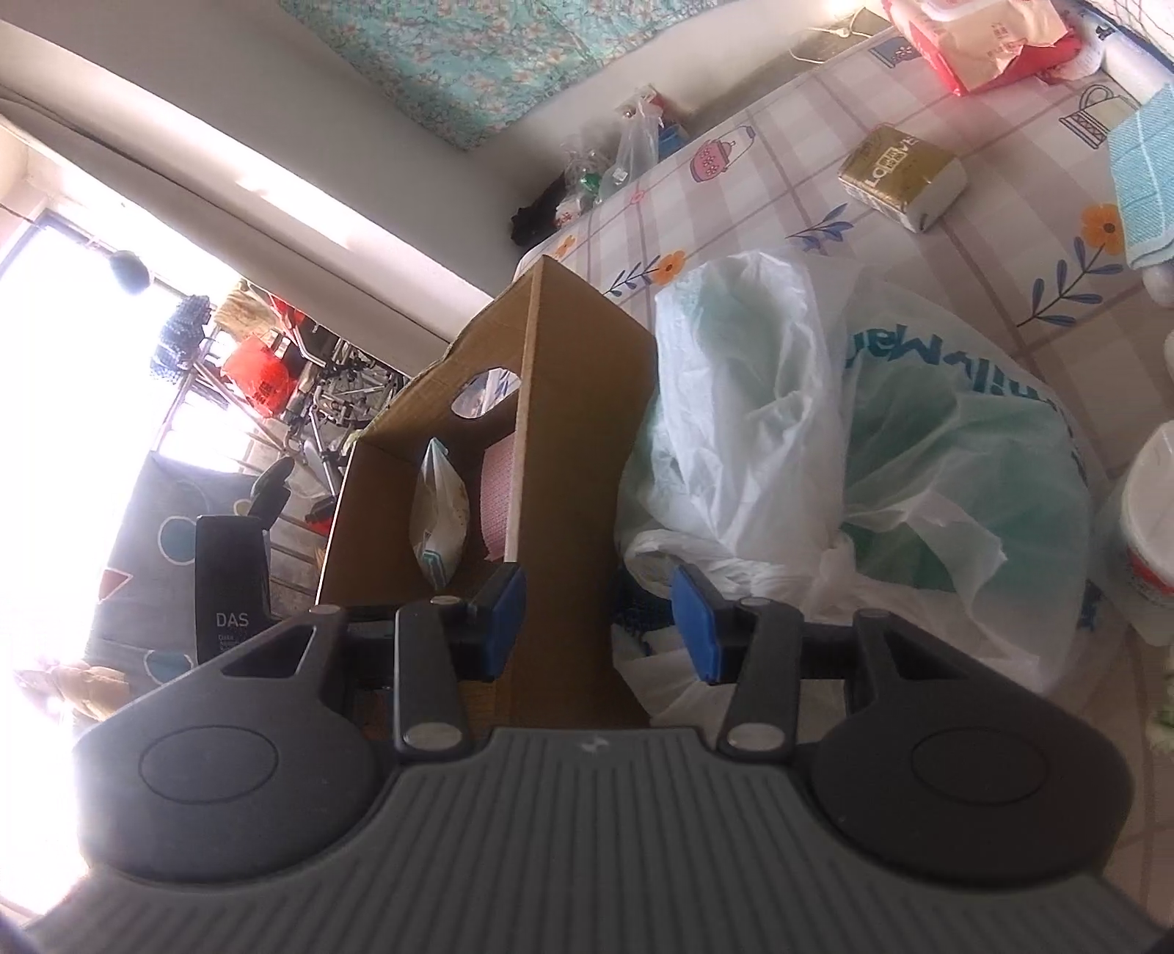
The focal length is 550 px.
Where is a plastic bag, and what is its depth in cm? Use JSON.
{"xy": [438, 521], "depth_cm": 45.2}
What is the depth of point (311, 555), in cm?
224.6
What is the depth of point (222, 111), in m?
1.093
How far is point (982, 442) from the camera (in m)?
0.134
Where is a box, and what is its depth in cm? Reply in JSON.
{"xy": [585, 362], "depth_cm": 32.0}
